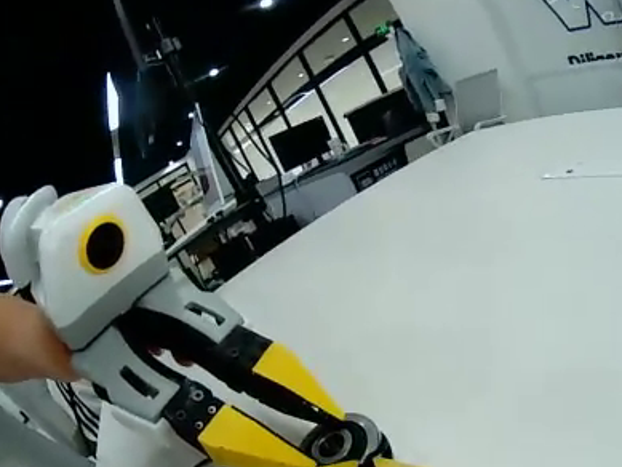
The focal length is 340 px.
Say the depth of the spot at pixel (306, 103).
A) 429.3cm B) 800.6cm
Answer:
A
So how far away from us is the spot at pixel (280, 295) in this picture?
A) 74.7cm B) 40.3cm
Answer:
B
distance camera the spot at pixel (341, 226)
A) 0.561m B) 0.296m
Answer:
A
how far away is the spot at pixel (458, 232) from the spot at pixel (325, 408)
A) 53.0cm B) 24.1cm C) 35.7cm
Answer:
B
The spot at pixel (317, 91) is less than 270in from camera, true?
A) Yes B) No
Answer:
A
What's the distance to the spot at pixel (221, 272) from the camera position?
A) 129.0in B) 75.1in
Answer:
A
